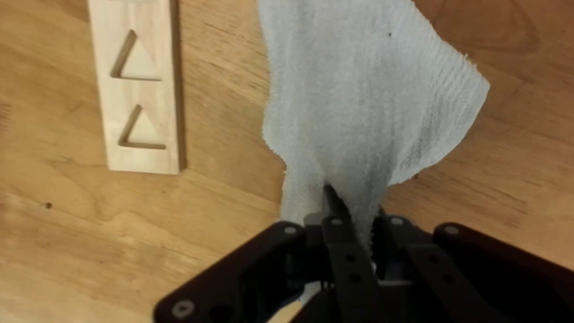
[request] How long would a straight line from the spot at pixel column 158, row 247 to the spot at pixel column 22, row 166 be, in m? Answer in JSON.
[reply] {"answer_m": 0.125}
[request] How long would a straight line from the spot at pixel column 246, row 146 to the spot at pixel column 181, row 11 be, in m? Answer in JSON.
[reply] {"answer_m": 0.103}
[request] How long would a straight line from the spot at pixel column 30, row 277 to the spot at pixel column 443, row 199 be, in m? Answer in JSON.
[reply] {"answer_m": 0.362}
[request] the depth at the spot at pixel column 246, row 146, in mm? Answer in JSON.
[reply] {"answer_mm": 255}
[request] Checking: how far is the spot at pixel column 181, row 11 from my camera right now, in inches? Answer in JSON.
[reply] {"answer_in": 8.9}
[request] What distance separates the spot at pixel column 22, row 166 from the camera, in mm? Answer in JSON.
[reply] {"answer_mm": 267}
